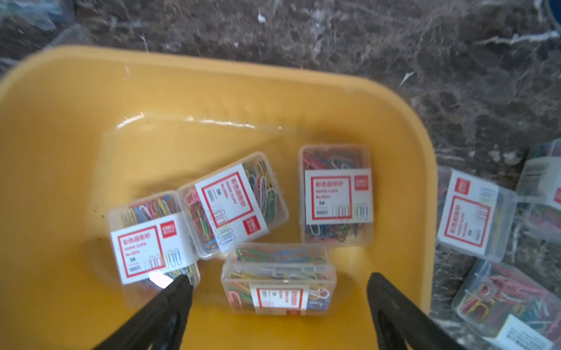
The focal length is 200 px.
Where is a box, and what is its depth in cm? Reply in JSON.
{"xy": [277, 278], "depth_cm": 11.9}
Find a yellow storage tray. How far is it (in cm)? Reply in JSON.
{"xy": [119, 124], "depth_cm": 16.5}
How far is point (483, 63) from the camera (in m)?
0.17
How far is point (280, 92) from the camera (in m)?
0.12
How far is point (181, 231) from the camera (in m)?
0.14
